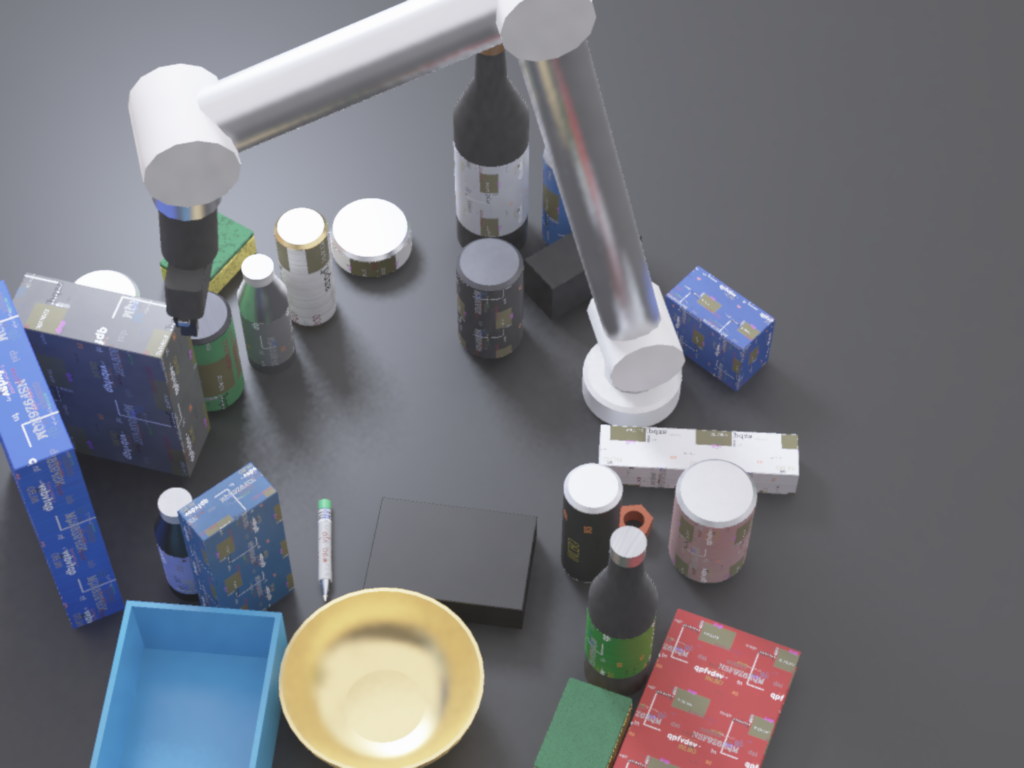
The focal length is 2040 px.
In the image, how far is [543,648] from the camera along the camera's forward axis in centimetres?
189.0

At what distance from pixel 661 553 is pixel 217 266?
0.551m

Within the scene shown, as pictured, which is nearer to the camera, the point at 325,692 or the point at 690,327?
the point at 325,692

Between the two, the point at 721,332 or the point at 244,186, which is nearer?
the point at 721,332

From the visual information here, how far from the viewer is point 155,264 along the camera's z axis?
2.147 m

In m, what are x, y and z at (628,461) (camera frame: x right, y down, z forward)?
(0.112, 0.075, 1.965)

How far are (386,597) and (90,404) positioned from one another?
341mm

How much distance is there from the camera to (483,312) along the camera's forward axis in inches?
79.06

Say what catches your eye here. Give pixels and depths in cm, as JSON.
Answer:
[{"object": "box", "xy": [238, 543], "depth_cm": 179.5}]

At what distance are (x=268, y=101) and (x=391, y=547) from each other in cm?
51.8

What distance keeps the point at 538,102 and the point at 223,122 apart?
0.259 meters

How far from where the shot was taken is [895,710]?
1855 millimetres

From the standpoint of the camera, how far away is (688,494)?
185.7 cm

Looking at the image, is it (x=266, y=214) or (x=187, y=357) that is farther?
(x=266, y=214)

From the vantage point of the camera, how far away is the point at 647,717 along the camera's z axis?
1816 mm

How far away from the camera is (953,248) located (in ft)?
7.089

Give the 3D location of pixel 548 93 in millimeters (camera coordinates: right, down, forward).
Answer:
(29, -232, 1626)

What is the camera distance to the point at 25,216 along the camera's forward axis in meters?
2.183
